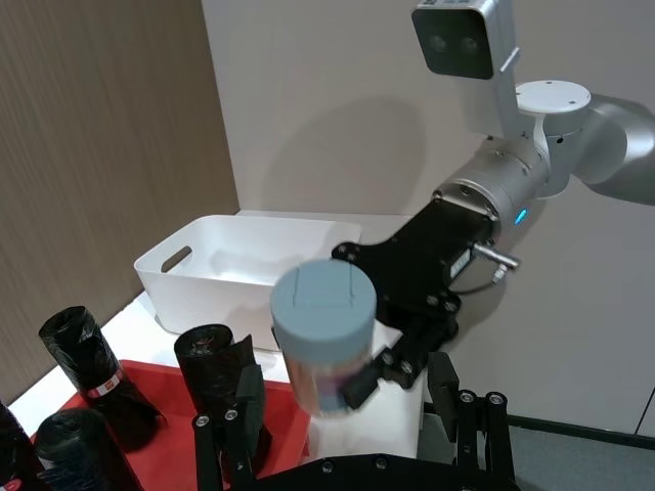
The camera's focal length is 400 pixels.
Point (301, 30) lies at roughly 0.80 m from the camera.
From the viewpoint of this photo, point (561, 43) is 0.72 m away.
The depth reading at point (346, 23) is 0.78 m.
